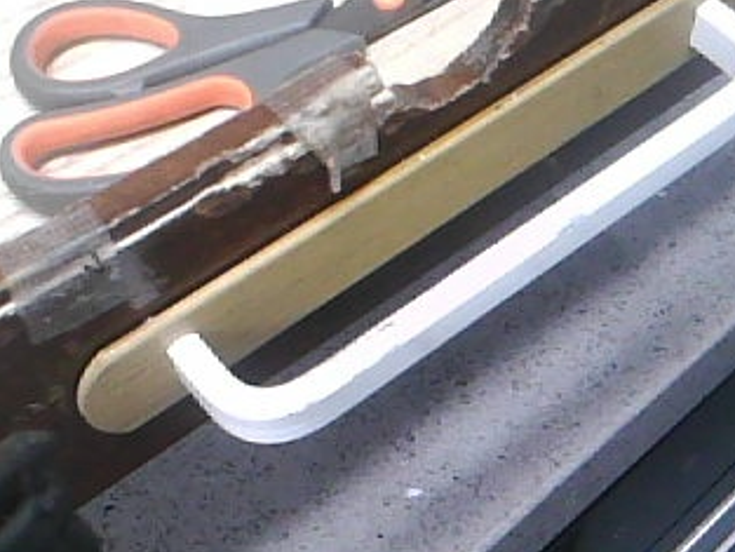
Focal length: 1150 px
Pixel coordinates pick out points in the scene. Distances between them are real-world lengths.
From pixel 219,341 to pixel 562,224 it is 79 mm.
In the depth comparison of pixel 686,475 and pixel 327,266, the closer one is pixel 327,266.
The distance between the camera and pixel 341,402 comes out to 240 mm.
